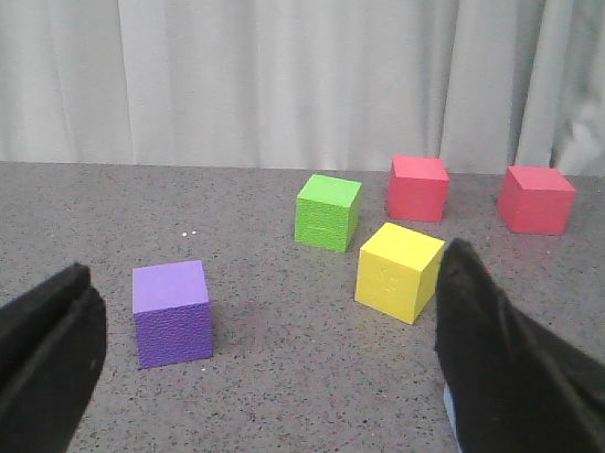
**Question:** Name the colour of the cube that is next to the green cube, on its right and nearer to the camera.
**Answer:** Yellow

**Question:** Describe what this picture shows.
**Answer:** Several coloured cubes sit on a speckled grey surface in front of a pale curtain, with two dark, blurry gripper fingers at the left and right edges.

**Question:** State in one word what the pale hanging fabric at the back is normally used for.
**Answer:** Screening

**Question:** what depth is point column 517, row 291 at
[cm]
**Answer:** Approximately 56.4 cm.

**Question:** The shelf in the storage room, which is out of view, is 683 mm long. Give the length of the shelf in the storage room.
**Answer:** 683 mm

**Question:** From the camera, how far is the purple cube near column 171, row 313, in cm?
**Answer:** Approximately 43.4 cm.

